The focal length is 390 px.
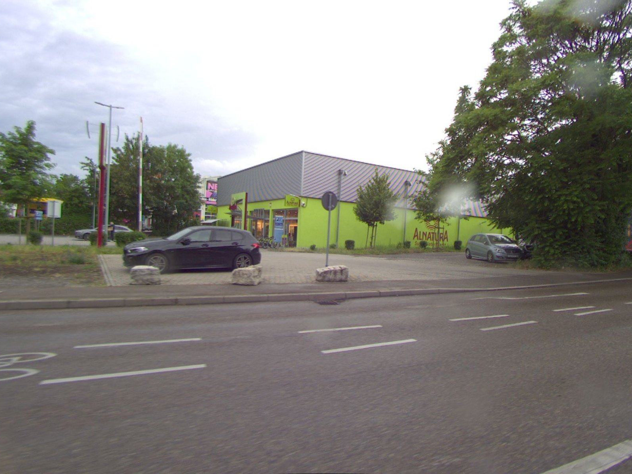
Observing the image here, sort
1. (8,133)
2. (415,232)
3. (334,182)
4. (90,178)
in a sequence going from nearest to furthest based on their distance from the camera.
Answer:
1. (8,133)
2. (334,182)
3. (415,232)
4. (90,178)

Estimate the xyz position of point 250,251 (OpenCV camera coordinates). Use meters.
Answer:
(-2.23, 0.48, 13.28)

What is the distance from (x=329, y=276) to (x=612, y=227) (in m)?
15.6

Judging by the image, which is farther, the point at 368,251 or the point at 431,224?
the point at 431,224

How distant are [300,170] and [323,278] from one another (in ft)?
65.4

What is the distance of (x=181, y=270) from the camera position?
470 inches

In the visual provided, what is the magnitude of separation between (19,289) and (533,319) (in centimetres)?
1051

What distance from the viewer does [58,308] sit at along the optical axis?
7.38m

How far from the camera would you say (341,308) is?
793 centimetres

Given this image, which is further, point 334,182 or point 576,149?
point 334,182

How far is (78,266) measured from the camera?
38.6 feet

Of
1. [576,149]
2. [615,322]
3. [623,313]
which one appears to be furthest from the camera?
[576,149]

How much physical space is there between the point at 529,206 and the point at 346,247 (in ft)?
35.4

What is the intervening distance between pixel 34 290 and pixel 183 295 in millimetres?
3041

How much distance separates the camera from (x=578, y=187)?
16984 millimetres

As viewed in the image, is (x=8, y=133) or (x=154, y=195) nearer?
(x=8, y=133)

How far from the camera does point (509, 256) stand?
20.6 metres

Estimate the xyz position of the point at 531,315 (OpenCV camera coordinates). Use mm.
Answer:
(4268, 1492, 7593)

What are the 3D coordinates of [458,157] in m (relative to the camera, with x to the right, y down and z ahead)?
(7.44, -4.00, 20.14)

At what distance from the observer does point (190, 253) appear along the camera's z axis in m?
12.2

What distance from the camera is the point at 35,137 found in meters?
20.8

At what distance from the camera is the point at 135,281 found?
32.6 feet

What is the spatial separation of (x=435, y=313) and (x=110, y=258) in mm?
11351
